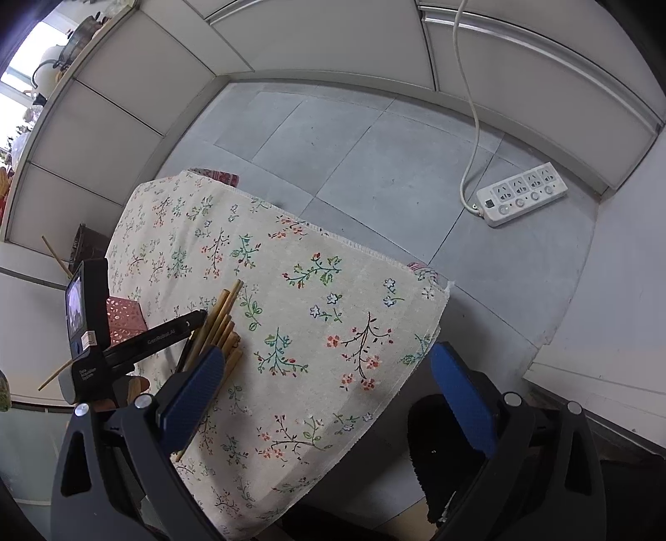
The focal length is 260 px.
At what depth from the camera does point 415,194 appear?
1.569 feet

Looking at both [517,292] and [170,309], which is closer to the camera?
[170,309]

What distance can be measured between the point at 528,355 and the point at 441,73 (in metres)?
0.550

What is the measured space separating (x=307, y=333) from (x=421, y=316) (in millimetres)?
94

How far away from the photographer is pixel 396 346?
0.596 ft

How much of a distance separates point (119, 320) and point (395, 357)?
1.255 feet

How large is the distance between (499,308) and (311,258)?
0.352m

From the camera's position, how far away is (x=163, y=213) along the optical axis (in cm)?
37.0

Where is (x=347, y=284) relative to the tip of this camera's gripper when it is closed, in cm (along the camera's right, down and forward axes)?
(1.4, -2.9, 7.9)

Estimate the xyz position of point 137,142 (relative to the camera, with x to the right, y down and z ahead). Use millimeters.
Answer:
(-907, -633, 844)

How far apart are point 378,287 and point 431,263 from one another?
284 millimetres

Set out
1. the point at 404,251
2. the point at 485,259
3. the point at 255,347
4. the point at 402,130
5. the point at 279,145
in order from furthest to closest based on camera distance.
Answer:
the point at 279,145 > the point at 402,130 > the point at 404,251 > the point at 485,259 > the point at 255,347

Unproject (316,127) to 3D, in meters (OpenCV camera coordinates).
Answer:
(-0.032, -0.415, 0.633)

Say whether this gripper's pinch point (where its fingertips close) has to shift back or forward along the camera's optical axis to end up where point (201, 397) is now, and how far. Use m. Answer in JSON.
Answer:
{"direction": "back", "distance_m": 0.048}

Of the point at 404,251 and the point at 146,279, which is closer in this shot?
the point at 146,279

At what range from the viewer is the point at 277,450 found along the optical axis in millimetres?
196

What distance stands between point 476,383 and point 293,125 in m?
0.792

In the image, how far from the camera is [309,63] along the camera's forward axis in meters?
0.556

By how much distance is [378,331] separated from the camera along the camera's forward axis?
0.189 meters

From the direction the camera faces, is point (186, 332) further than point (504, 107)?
No

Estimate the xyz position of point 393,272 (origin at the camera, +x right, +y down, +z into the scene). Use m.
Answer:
(0.052, -0.002, 0.203)

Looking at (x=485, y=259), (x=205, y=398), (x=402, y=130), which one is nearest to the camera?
(x=205, y=398)

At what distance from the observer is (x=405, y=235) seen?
0.472 metres

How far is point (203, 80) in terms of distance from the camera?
0.887 metres

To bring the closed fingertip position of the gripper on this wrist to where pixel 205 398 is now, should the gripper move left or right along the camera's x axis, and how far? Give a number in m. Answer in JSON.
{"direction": "left", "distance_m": 0.049}

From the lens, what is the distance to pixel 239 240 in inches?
10.52

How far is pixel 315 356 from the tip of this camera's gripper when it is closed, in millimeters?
83
